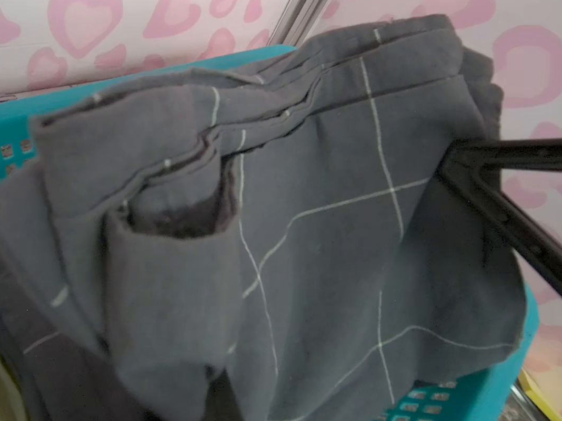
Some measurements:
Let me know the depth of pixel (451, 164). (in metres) about 0.178 m
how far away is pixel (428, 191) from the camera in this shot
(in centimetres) about 18.4 cm
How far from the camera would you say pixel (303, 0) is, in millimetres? about 443 mm
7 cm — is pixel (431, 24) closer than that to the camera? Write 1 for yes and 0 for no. 0
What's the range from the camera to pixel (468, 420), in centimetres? about 21.1 cm
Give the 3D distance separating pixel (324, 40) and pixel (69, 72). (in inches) about 10.5 in
